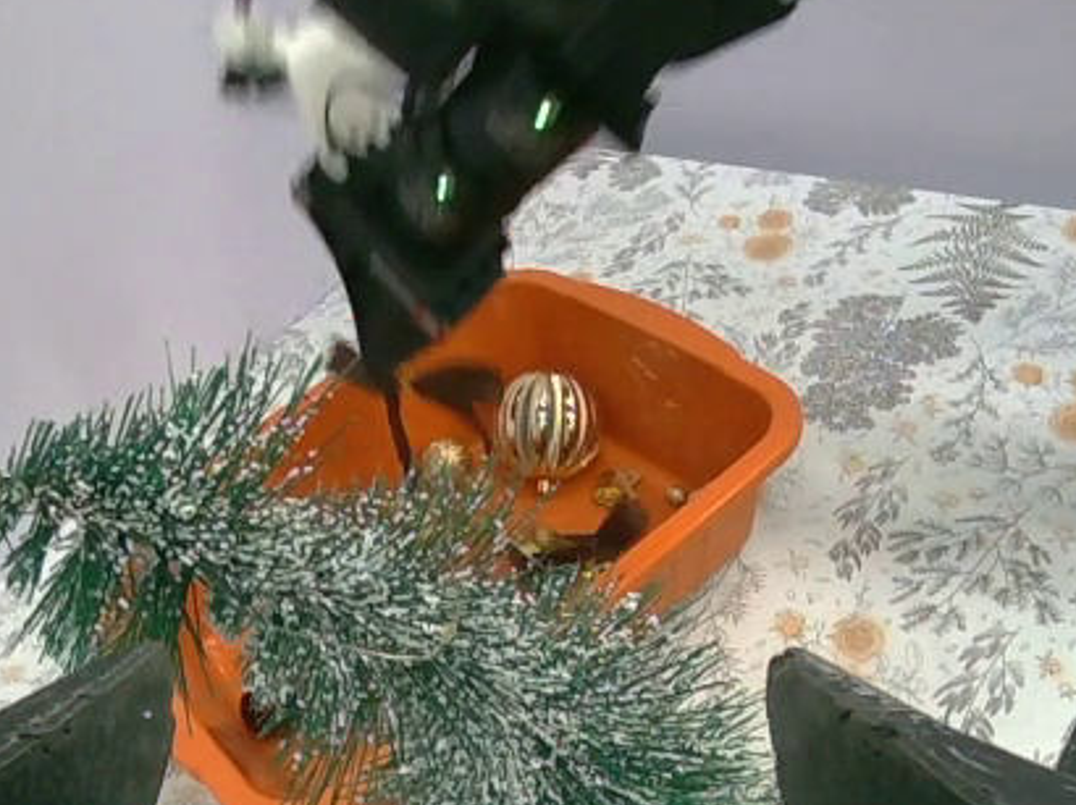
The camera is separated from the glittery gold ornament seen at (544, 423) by 26.3 in.
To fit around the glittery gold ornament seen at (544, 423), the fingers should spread 2.6 in.
